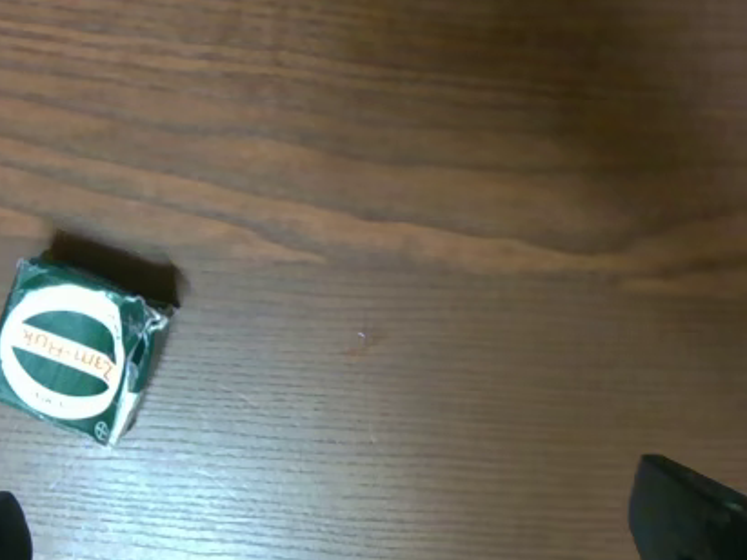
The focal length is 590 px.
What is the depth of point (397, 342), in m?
0.273
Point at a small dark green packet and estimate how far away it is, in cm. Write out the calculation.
Pixel: (82, 330)
Opposite edges: (0, 322), (148, 379)
Span in pixels = sqrt((148 - 0)^2 + (379 - 322)^2) = 159 px
Real span: about 6.3 cm
Depth = focal length * real span / span in pixels = 590 * 6.3 / 159 = 23.4 cm
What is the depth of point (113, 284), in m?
0.253
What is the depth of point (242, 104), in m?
0.259
